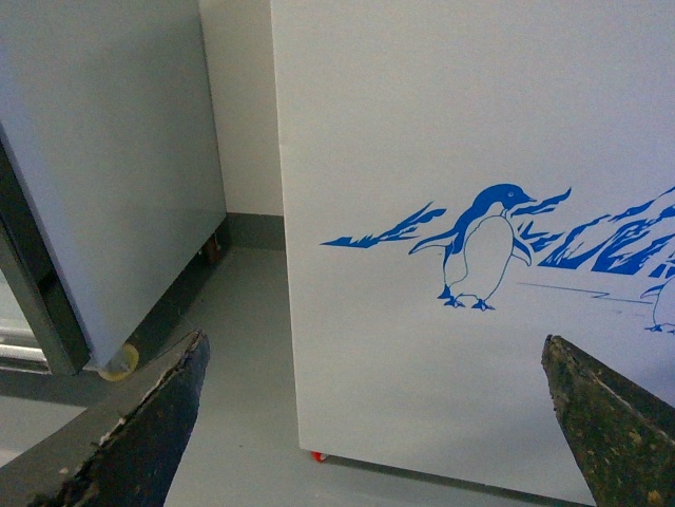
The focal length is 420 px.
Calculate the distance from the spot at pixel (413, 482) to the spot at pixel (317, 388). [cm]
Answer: ~21.2 centimetres
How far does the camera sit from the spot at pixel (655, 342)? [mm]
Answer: It's about 389 millimetres away.
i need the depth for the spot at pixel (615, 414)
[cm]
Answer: 7.7 centimetres.
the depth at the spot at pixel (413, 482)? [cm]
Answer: 58.6 centimetres from the camera.
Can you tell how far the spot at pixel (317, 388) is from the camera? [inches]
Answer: I'd say 20.4 inches.
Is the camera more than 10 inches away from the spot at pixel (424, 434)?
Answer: Yes.
